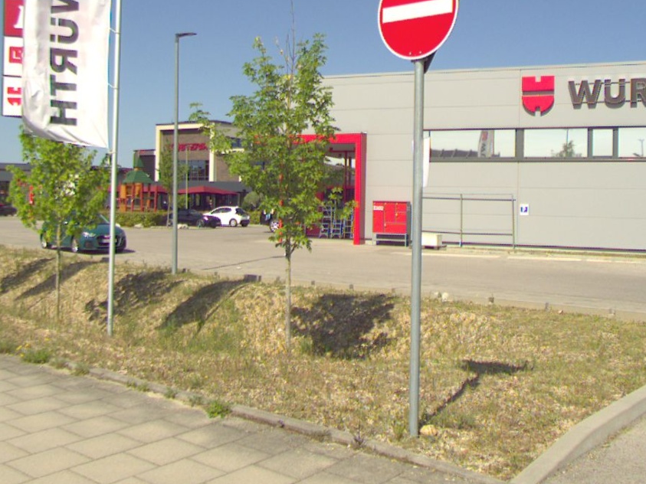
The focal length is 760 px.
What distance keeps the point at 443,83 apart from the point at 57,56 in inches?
754

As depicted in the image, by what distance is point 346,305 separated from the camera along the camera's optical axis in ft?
46.8

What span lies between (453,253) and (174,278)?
10800 mm

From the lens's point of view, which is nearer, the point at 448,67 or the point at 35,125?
the point at 35,125

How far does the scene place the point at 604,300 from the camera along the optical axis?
47.9ft

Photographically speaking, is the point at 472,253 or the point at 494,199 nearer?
the point at 472,253

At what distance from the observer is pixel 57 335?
17.2m

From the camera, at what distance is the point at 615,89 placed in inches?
1061

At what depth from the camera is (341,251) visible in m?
26.7

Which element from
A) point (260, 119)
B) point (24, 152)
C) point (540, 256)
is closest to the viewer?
point (260, 119)

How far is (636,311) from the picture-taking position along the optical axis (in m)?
12.2

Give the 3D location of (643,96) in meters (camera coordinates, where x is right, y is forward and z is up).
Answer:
(11.23, 26.52, 4.92)

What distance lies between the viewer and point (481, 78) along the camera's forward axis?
2867 cm

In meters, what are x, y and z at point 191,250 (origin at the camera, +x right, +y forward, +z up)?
(-4.64, 27.03, -0.28)

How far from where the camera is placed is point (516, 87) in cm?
2822

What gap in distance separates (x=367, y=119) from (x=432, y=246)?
18.9 feet

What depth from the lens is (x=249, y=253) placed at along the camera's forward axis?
1028 inches

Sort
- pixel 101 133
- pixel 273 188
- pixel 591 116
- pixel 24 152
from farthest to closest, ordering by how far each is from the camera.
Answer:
pixel 591 116, pixel 24 152, pixel 101 133, pixel 273 188

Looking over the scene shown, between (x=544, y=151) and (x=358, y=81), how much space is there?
7815 mm

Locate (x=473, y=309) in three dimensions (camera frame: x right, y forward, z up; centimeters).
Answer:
(253, 1290, -109)

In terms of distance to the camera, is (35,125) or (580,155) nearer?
(35,125)

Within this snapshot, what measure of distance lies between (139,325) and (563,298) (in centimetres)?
883

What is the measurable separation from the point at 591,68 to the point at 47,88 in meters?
20.7
